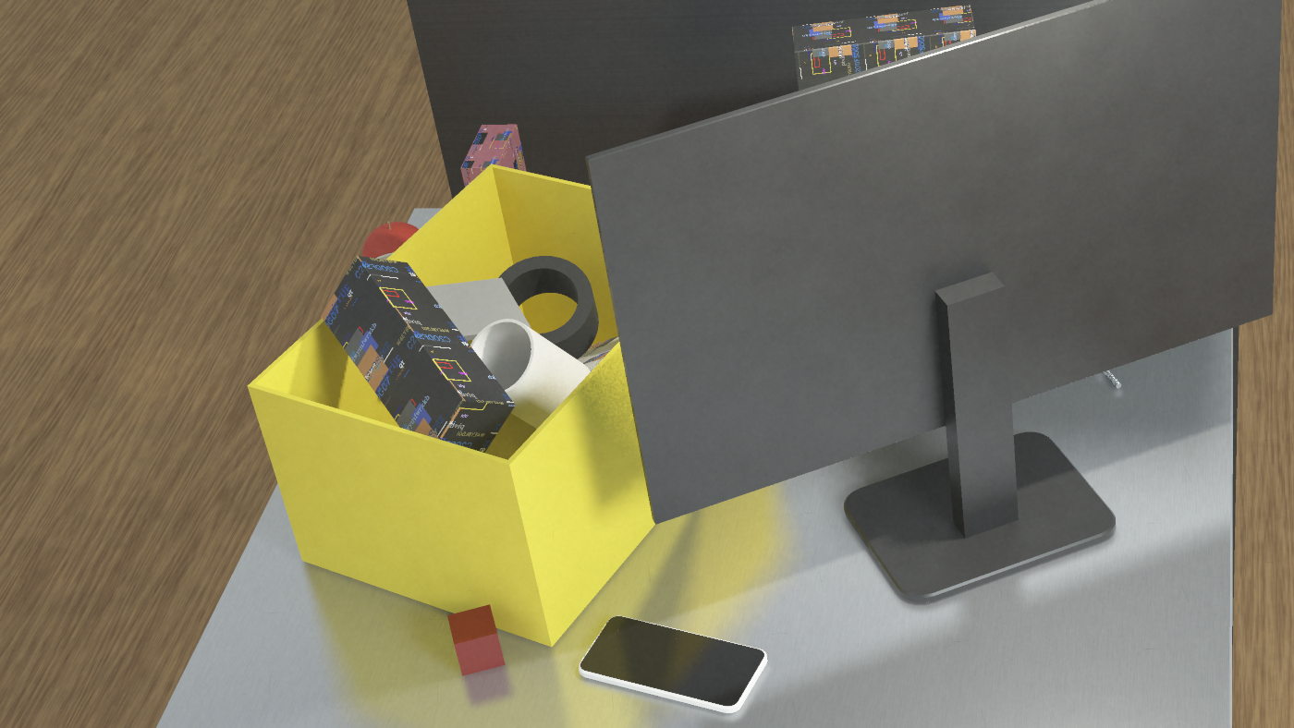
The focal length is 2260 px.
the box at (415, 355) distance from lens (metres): 2.05
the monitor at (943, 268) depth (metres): 1.96
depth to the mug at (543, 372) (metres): 2.08
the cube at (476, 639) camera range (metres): 2.05
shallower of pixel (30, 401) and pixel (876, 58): pixel (876, 58)
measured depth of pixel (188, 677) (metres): 2.12
